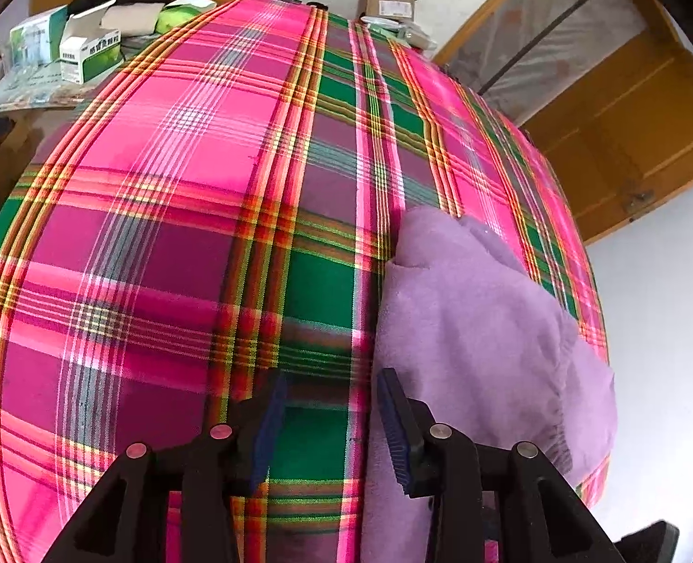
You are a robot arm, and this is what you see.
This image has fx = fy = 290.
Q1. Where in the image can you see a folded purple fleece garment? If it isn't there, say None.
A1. (473, 334)

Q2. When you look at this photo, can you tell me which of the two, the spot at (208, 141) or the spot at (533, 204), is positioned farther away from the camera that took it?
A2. the spot at (533, 204)

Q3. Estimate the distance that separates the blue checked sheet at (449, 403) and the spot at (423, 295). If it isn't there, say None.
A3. None

